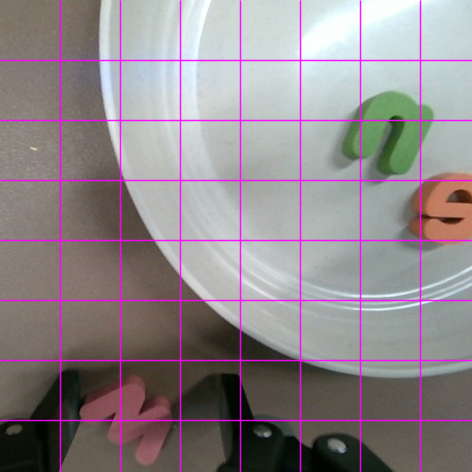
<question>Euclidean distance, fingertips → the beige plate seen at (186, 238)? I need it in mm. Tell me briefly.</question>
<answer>Around 75 mm to the beige plate seen at (186, 238).</answer>
